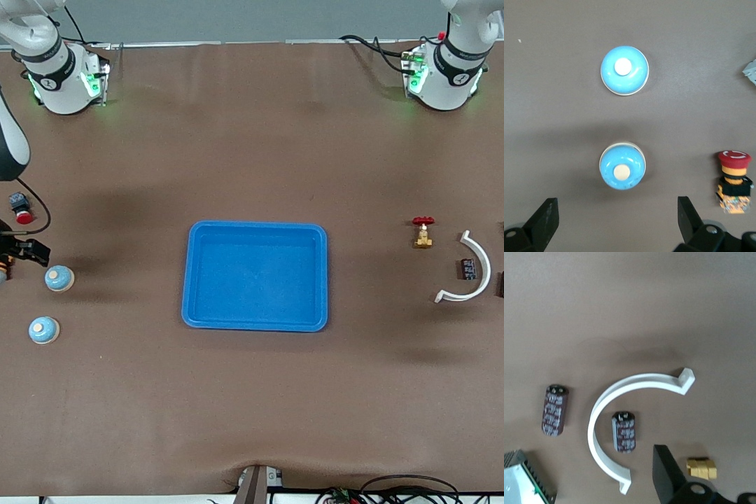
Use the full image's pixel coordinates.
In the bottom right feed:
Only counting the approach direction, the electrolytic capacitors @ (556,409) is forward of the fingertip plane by 6.6 in.
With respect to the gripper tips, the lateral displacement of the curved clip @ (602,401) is 0.9 in to the right.
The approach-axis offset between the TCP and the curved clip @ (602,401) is 6.5 in.
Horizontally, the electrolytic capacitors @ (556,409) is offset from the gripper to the left.
